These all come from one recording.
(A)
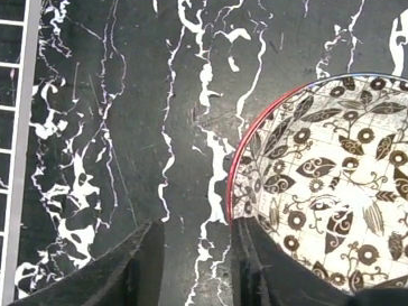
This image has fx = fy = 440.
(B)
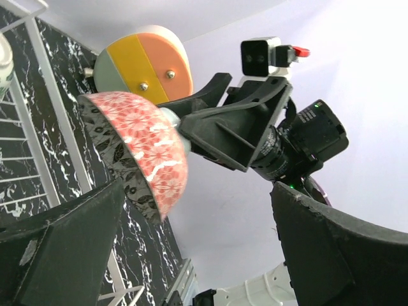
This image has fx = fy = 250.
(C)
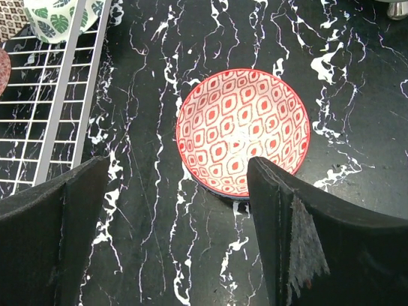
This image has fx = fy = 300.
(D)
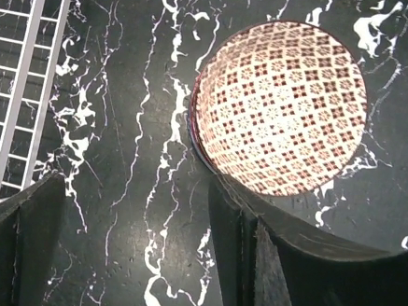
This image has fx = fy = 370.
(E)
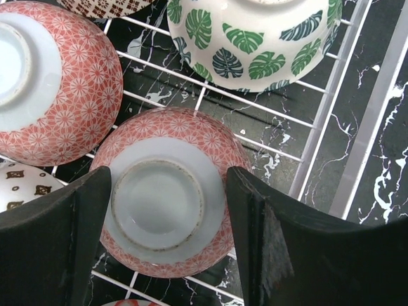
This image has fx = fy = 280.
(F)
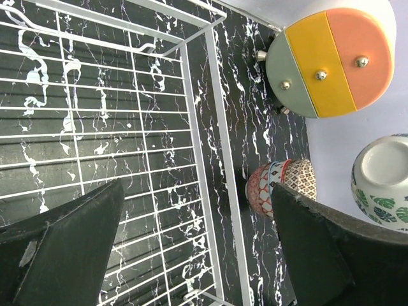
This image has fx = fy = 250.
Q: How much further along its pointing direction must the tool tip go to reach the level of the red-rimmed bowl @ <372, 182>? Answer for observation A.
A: 72 mm.
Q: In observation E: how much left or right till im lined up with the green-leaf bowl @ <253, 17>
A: Right: 48 mm.
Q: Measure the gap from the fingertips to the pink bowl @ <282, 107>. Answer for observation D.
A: 164 mm.
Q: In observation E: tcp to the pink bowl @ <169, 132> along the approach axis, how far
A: 21 mm.
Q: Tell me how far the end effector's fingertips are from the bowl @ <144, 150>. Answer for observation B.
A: 38 mm.
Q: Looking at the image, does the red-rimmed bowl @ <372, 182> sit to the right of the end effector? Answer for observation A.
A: Yes.
